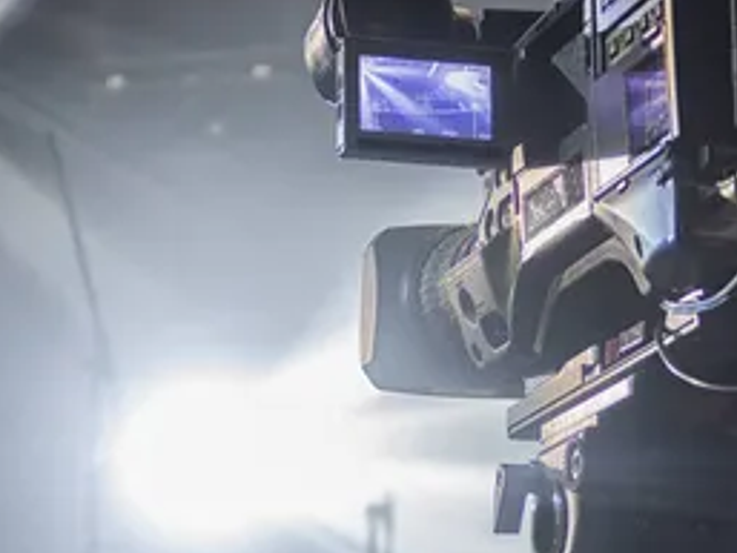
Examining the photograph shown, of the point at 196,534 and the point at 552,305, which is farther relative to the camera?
the point at 196,534

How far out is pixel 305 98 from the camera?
5.25 meters

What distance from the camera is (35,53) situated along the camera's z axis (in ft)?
18.0

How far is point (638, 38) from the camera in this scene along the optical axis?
113 centimetres

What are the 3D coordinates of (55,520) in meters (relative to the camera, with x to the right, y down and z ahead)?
(-0.90, 0.71, 5.59)

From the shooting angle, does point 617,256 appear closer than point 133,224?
Yes

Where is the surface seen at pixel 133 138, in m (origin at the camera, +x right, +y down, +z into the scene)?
(-0.67, -0.39, 5.41)

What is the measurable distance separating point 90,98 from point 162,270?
1.78ft

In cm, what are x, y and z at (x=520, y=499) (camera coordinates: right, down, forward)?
(12, 17, 146)

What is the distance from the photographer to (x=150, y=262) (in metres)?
5.56

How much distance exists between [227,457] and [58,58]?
125cm

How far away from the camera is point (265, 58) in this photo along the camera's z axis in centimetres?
526

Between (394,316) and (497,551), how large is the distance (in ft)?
12.4

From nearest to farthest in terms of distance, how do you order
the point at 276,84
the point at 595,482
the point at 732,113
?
the point at 732,113
the point at 595,482
the point at 276,84

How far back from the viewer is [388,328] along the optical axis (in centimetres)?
162

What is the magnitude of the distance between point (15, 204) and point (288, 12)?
1.02m

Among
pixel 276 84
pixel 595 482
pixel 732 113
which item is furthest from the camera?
pixel 276 84

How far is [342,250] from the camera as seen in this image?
5.43 metres

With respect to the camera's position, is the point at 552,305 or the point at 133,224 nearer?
the point at 552,305

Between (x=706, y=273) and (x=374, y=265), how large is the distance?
61cm

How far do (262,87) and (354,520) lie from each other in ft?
4.22

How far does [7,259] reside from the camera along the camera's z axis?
5617mm

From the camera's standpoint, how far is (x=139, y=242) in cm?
555
